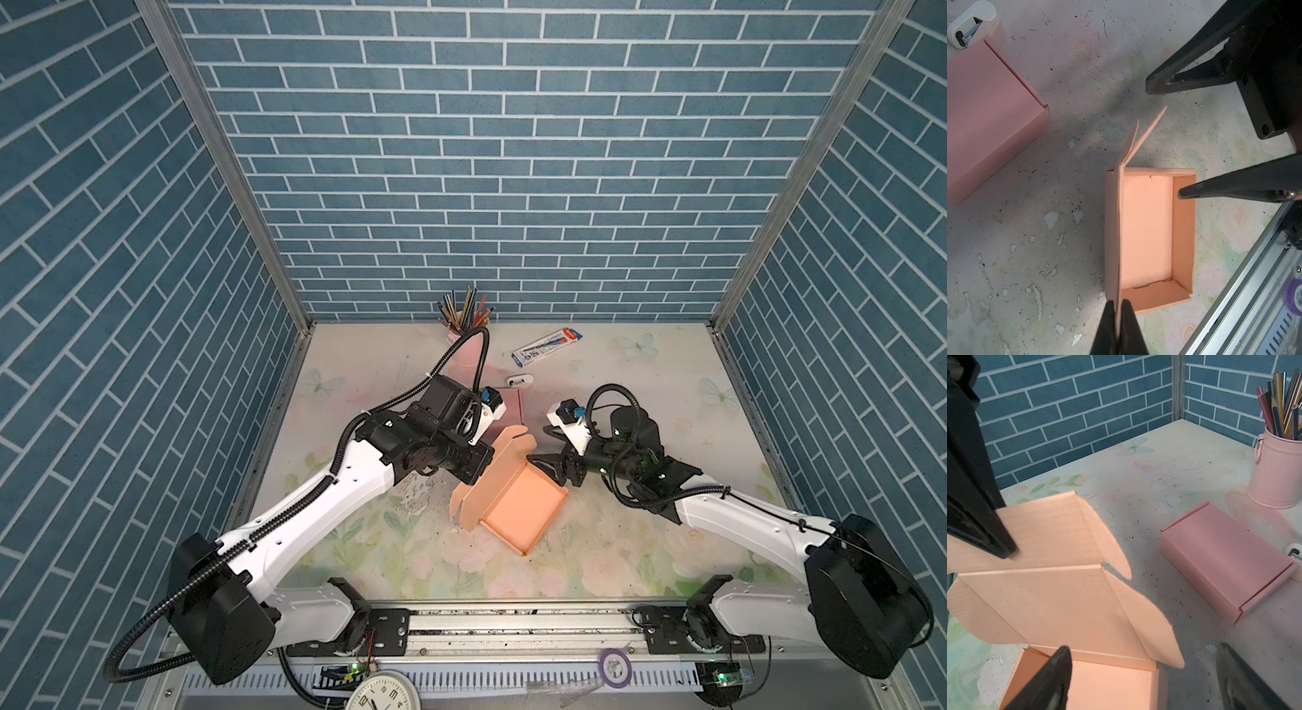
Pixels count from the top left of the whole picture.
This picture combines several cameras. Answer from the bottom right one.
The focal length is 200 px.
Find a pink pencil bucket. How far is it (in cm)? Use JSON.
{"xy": [1282, 472], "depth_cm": 32.6}
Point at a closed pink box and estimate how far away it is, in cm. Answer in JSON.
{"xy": [1226, 558], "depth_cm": 26.7}
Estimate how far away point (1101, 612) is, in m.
0.133
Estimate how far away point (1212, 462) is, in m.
0.501
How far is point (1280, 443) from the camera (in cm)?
30.5
